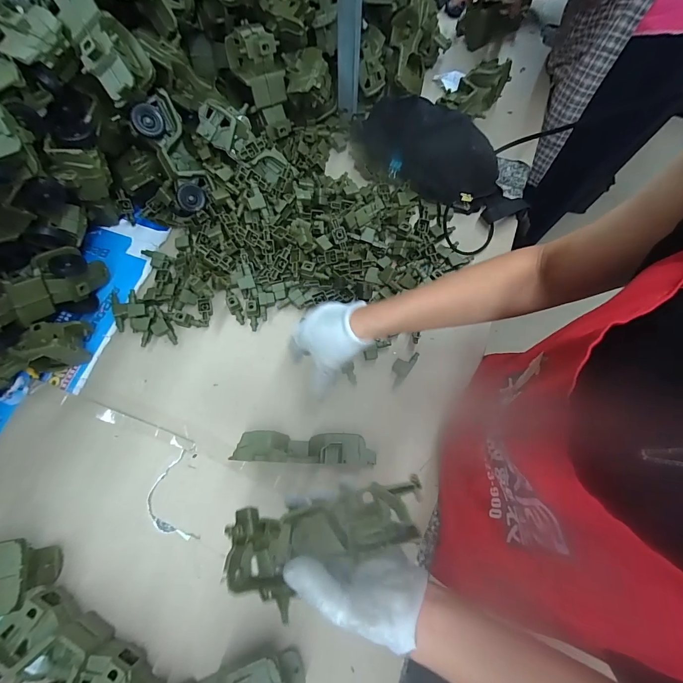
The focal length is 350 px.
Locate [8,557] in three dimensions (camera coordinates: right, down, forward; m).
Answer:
(-0.391, 0.254, 0.418)

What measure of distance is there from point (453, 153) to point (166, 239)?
509 mm

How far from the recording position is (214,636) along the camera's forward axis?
1.416 ft

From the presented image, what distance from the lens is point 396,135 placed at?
575mm

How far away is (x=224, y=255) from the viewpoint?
57.8cm

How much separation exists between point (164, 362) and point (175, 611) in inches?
13.00

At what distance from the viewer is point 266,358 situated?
0.559 m

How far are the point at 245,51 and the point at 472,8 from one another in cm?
51.6

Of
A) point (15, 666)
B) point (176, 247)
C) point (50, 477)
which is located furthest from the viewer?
point (176, 247)

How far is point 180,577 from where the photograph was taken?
454 millimetres

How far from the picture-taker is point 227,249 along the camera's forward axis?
574 millimetres

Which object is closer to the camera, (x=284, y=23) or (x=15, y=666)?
(x=15, y=666)

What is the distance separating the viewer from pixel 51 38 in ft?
1.479

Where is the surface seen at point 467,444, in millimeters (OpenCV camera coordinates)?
(146, 120, 412)

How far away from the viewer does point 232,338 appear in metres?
0.566

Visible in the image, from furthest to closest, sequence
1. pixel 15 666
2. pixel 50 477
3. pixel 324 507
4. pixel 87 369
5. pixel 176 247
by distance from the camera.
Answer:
pixel 176 247 → pixel 87 369 → pixel 50 477 → pixel 15 666 → pixel 324 507

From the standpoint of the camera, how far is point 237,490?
49.6 cm

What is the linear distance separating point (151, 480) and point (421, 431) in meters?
0.389

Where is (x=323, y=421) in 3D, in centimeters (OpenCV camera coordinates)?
(-2.6, 12.0, 53.4)

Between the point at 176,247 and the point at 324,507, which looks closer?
the point at 324,507

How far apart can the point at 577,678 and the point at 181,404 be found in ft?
1.693

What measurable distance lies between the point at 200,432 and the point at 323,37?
2.192 ft

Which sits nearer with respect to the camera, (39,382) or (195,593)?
(195,593)
